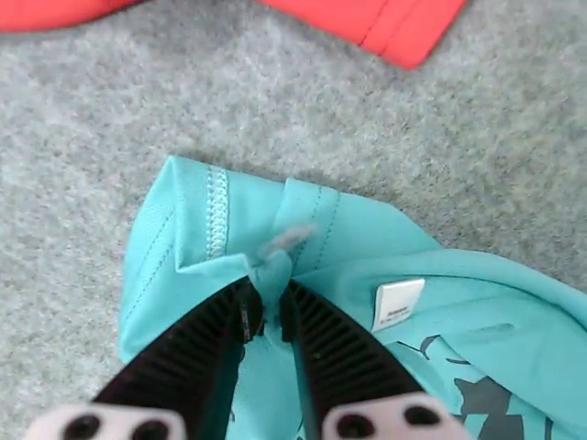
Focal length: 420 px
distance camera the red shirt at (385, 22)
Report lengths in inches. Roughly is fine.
5 in
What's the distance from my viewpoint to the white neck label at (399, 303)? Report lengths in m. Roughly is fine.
0.15 m
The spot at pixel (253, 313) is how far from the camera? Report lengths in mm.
123 mm
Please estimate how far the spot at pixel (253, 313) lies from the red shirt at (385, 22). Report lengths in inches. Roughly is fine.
4 in
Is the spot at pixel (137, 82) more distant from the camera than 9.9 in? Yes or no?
No
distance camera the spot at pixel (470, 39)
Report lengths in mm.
135 mm
